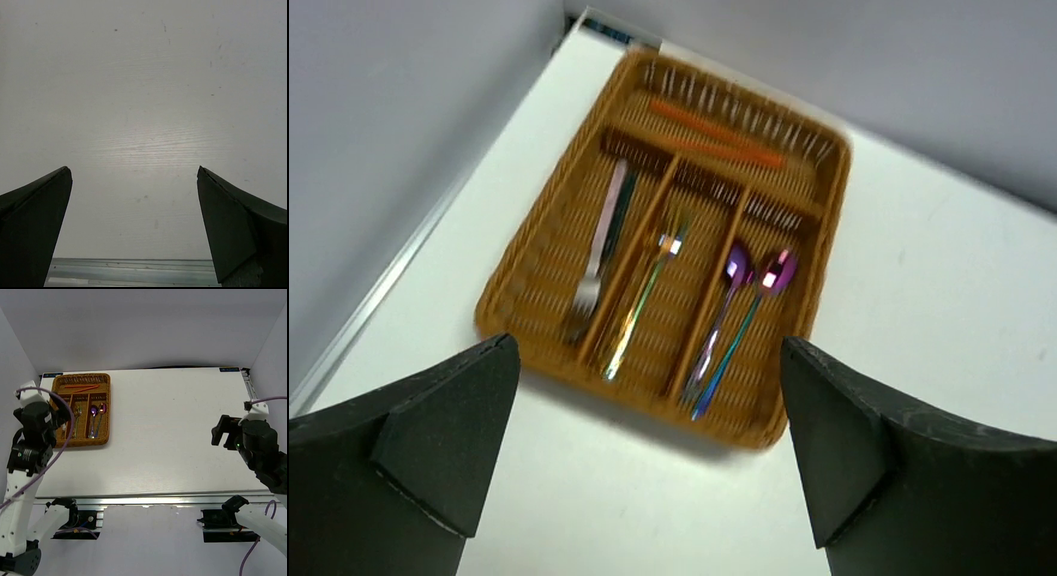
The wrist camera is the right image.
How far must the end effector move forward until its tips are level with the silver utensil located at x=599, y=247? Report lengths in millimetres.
269 millimetres
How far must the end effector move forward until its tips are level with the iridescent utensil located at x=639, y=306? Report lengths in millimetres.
214 millimetres
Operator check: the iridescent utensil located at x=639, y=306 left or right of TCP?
Left
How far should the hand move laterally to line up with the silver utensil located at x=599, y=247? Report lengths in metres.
0.064 metres left
